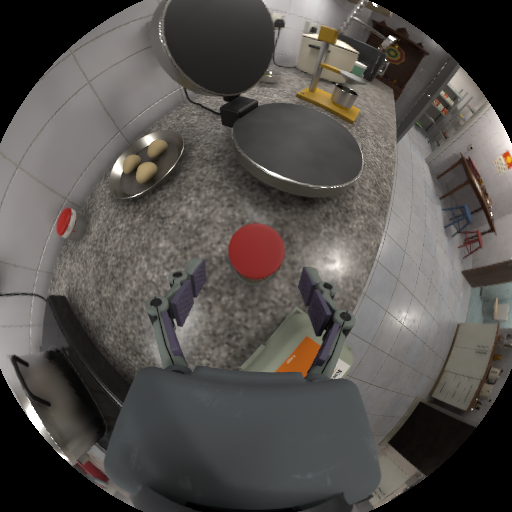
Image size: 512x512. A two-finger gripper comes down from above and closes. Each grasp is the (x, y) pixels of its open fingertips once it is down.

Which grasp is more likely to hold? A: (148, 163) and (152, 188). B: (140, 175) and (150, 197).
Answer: A

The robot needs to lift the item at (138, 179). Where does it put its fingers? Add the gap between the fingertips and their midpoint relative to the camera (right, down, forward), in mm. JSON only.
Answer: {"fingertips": [[136, 187], [162, 164]], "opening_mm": 65, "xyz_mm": [-196, -147, 241]}

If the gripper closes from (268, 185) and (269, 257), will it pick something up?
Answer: No

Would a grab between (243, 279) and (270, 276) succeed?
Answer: No

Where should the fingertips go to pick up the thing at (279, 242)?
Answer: [[222, 250], [289, 263]]

